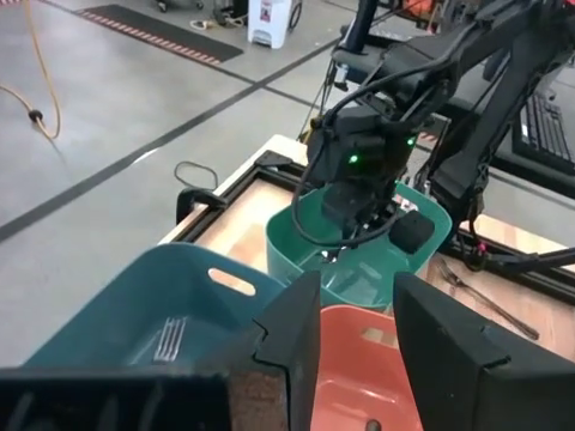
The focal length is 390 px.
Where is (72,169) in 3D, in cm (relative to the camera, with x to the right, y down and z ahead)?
(-106.8, -22.9, 203.4)

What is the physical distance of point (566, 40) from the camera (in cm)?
45.5

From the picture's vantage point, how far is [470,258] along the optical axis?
0.673 meters

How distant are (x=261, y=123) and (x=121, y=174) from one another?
103.1 cm

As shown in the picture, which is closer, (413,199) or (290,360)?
(290,360)

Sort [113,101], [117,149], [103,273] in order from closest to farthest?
1. [103,273]
2. [117,149]
3. [113,101]

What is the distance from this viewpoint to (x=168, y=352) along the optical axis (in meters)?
0.466

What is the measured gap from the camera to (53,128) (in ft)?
7.442

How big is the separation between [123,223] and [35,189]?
46.4 cm

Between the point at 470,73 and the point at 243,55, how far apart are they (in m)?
2.926

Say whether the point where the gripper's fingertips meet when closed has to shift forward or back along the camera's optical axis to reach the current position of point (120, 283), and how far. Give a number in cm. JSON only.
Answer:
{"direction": "forward", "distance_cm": 30.8}

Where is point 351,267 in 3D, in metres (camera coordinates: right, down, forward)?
(0.105, 0.085, 0.623)

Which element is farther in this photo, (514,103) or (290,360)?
(514,103)

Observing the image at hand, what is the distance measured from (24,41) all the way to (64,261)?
231.7cm

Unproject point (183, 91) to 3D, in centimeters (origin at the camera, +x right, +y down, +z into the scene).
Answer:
(-74.4, -89.8, 289.6)

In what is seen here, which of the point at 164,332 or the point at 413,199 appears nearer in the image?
the point at 164,332

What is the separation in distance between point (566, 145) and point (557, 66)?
2.015ft

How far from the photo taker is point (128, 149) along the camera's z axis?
7.354 ft

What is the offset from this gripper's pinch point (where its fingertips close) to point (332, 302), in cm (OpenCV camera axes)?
(3.1, 7.8, 32.9)

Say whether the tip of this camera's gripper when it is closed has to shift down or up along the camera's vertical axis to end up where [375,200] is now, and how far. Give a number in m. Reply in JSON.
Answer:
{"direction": "up", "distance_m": 0.038}

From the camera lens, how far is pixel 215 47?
3644mm

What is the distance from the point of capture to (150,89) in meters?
2.824

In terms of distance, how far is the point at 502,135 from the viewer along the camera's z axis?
22.22 inches

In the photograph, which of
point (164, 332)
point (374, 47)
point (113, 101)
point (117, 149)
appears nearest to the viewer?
point (164, 332)

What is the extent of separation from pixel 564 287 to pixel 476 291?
182mm

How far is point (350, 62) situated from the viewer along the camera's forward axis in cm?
101.1

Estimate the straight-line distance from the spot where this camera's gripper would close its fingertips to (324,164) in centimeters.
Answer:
32.0
